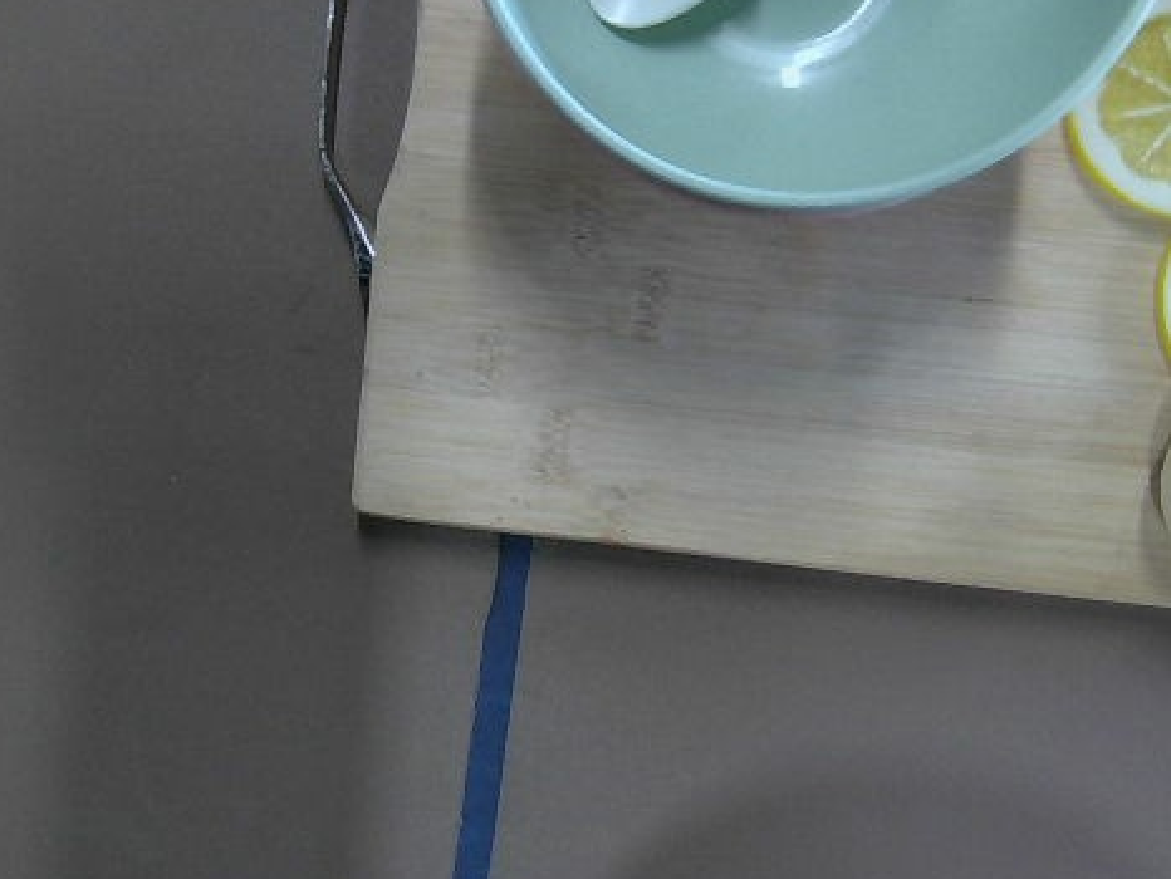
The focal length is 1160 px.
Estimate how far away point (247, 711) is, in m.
0.32
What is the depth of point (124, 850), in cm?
32.2
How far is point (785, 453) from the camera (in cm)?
29.8
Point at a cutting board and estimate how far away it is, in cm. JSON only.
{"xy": [923, 390], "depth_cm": 29.6}
